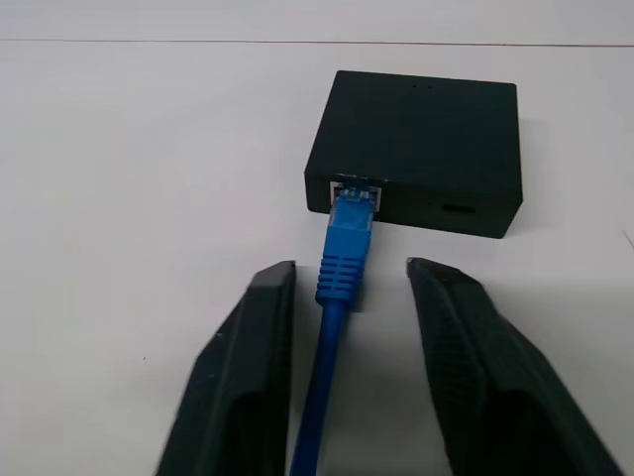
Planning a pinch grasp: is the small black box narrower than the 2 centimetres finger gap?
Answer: Nope
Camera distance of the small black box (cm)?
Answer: 10.8
